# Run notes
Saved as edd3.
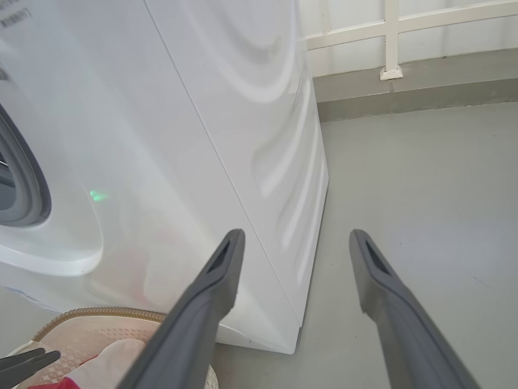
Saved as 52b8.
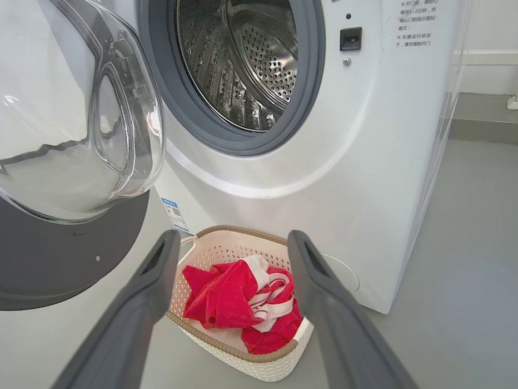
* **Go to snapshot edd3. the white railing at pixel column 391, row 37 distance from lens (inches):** 35.0
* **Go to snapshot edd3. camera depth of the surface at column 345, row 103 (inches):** 37.4
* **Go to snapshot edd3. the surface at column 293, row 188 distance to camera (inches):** 16.3
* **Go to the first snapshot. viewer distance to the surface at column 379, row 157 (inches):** 29.8
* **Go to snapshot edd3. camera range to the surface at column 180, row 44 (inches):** 7.6
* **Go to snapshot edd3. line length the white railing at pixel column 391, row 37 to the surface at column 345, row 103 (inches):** 10.1
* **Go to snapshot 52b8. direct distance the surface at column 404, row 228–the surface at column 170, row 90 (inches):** 18.6
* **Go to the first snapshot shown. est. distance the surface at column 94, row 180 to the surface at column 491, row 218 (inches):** 26.1
